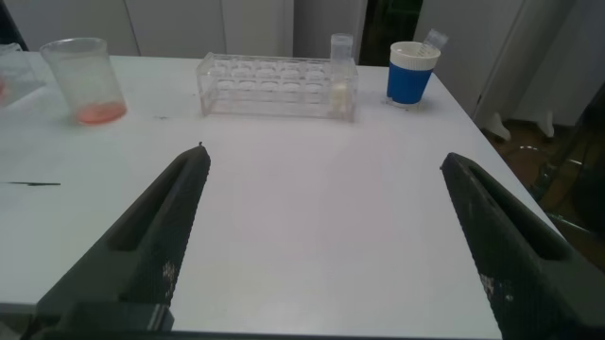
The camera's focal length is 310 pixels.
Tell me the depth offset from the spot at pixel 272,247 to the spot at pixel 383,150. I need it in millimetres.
125 mm
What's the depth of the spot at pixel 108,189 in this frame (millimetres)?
352 mm
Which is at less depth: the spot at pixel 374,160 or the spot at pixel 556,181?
The spot at pixel 374,160
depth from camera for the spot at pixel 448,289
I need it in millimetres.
270 mm
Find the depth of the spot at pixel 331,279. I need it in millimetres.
275 mm
